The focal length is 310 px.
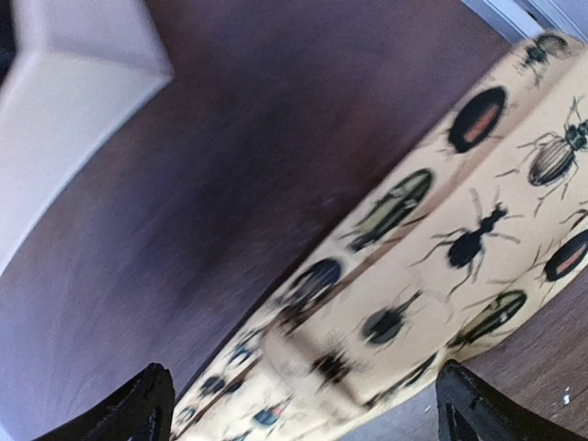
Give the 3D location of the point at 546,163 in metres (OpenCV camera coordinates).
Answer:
(0.072, -0.016, 0.070)

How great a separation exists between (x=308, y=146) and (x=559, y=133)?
7.8cm

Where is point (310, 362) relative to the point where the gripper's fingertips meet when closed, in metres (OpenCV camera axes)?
(0.002, -0.005, 0.007)

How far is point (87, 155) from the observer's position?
4.39 inches

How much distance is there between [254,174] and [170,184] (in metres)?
0.034

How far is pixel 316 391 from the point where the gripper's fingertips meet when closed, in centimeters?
1.2

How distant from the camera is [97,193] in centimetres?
11.7

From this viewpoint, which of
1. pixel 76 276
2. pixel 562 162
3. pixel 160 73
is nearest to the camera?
pixel 562 162

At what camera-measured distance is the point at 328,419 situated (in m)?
0.103

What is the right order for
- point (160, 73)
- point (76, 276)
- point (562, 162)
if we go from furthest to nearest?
point (76, 276)
point (160, 73)
point (562, 162)

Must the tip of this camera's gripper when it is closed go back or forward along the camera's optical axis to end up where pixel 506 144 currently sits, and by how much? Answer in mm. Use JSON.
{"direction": "back", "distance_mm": 20}

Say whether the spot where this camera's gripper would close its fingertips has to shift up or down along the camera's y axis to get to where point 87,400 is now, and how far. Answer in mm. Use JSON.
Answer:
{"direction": "down", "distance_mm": 83}

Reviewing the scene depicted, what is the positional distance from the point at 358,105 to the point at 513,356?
0.351 ft

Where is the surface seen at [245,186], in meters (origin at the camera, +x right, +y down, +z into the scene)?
(-0.017, -0.011, 0.100)

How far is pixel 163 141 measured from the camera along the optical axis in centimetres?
10.3

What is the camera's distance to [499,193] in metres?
0.075

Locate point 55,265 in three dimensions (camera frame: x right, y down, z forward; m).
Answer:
(-0.137, 0.026, 0.138)

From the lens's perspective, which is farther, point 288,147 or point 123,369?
point 123,369

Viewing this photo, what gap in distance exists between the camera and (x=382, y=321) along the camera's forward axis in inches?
3.59

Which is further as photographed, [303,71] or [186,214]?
[186,214]

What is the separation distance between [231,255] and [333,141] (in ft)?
0.171

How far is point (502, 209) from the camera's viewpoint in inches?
2.96

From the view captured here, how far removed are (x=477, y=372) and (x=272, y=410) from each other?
8.3 centimetres

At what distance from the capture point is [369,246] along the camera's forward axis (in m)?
0.090

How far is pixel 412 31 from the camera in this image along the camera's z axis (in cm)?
7.7

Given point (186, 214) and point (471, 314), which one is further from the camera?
point (186, 214)
